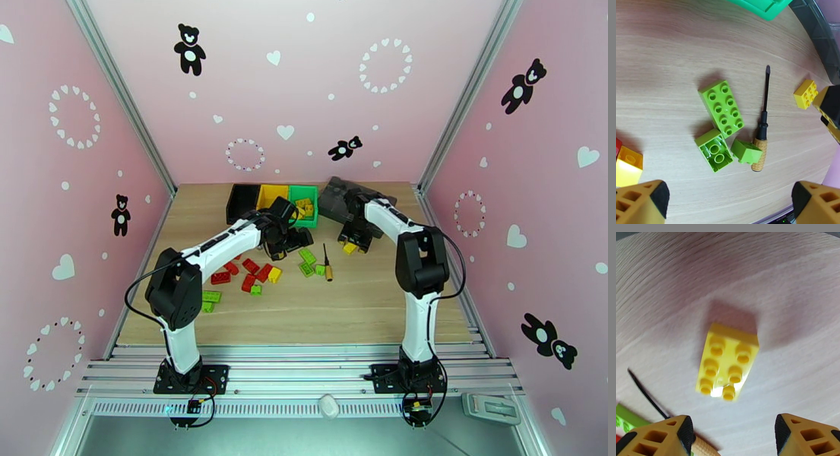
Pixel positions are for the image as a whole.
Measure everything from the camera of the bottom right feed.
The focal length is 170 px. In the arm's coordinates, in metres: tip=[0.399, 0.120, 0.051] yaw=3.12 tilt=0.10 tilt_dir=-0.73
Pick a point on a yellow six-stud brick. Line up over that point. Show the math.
Yellow six-stud brick: at (728, 361)
Where the gripper would land: (737, 397)
Offset right in the image ≈ -0.006 m
Offset up in the image ≈ 0.030 m
Image right, in the arm's axes = (cos(yaw), sin(yaw)) = (cos(3.12), sin(3.12)) = (-1.000, 0.022)
Image up, in the arm's axes = (-sin(yaw), cos(yaw)) = (-0.022, -1.000)
Move = offset right · image right + offset up · image up = -0.006 · (-1.000, 0.022) + 0.030 · (-0.022, -1.000) = (0.005, -0.030) m
New position = tip + move = (0.399, 0.120) + (0.005, -0.030) = (0.404, 0.090) m
Distance to move = √(0.005² + (-0.030)²) = 0.030 m
Lined up to begin with (within 0.02 m)? 0.030 ≥ 0.02, so no
